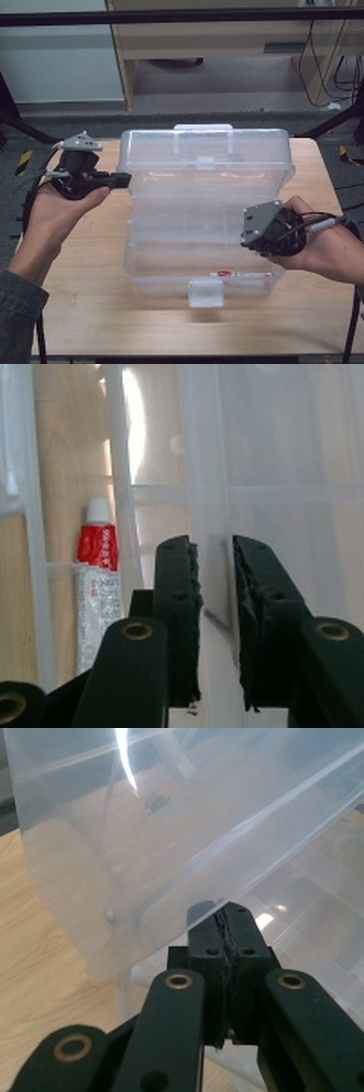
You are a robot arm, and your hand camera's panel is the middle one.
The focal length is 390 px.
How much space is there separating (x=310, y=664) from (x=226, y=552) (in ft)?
0.16

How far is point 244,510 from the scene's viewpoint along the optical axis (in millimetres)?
179

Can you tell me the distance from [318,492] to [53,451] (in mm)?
170

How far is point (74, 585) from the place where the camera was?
24.5cm

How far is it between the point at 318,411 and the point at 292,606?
156 millimetres

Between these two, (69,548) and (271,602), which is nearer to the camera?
(271,602)

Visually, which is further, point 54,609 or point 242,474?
point 54,609

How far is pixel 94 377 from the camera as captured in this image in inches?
10.96

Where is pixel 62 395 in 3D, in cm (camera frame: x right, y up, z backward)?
(-8.3, 10.4, -26.8)

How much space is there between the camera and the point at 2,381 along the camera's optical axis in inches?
6.33

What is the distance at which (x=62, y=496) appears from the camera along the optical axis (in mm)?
256

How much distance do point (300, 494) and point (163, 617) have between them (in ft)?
0.45

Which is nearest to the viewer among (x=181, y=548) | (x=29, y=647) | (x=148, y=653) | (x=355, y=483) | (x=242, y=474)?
(x=148, y=653)

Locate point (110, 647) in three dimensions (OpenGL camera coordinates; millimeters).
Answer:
(-12, -18, -68)

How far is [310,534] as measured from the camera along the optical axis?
0.19m

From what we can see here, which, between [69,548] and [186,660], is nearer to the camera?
[186,660]

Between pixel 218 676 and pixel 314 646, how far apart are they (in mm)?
33

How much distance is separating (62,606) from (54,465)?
0.09 metres

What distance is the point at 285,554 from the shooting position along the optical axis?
0.19m

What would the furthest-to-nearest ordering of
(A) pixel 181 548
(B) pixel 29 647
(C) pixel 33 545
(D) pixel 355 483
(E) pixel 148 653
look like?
(B) pixel 29 647, (D) pixel 355 483, (C) pixel 33 545, (A) pixel 181 548, (E) pixel 148 653

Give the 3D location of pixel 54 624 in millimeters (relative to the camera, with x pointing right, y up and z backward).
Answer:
(-79, -49, -242)

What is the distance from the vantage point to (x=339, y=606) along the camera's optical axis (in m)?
0.19

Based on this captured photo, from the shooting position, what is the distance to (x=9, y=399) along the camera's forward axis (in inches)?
6.32
